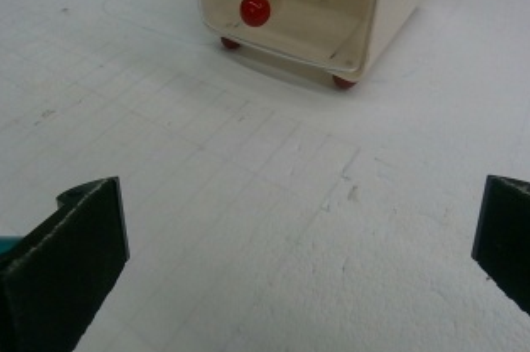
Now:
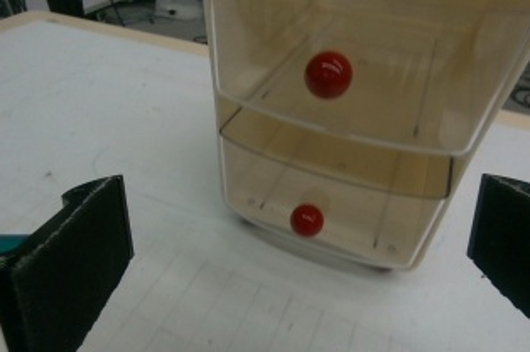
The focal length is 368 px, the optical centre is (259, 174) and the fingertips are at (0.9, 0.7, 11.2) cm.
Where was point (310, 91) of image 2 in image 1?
out of view
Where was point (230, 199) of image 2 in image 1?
[207, 18]
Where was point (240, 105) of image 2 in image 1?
out of view
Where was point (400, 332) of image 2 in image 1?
[340, 131]
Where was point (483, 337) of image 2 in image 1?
[419, 142]
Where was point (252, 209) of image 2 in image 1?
[228, 29]
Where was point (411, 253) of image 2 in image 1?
[358, 60]
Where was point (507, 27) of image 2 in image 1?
out of view
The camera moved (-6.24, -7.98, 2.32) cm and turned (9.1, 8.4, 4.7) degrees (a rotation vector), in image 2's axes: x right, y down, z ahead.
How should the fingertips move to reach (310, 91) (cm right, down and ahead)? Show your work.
Same point in image 1: out of view, so can't triangulate
Estimated depth: about 15.8 cm
Right of the camera = (x - centre x) * depth / focal length = (310 - 259) * 15.8 / 368 = 2.2 cm
Down from the camera = (y - centre y) * depth / focal length = (91 - 174) * 15.8 / 368 = -3.6 cm
From the fingertips = (right, down, depth) - fingertips = (2.2, -3.6, 15.8) - (0.9, 0.7, 11.2) = (1.3, -4.3, 4.6) cm
If I closed now, would that point be between the fingertips? no
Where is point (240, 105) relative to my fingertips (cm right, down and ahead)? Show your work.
Same point in image 1: out of view, so can't triangulate
Estimated depth: about 17.8 cm
Right of the camera = (x - centre x) * depth / focal length = (240 - 259) * 17.8 / 368 = -0.9 cm
Down from the camera = (y - centre y) * depth / focal length = (105 - 174) * 17.8 / 368 = -3.3 cm
From the fingertips = (right, down, depth) - fingertips = (-0.9, -3.3, 17.8) - (0.9, 0.7, 11.2) = (-1.8, -4.0, 6.6) cm
If I closed now, would that point be between the fingertips? no
